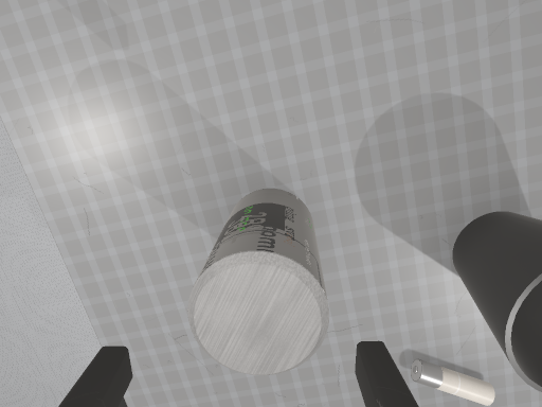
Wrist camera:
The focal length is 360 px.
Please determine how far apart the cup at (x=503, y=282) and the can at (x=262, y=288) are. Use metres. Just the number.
0.138
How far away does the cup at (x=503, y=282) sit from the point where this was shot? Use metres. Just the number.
0.196
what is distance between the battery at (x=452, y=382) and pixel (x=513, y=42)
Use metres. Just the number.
0.257
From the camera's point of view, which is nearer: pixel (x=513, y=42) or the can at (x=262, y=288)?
can at (x=262, y=288)
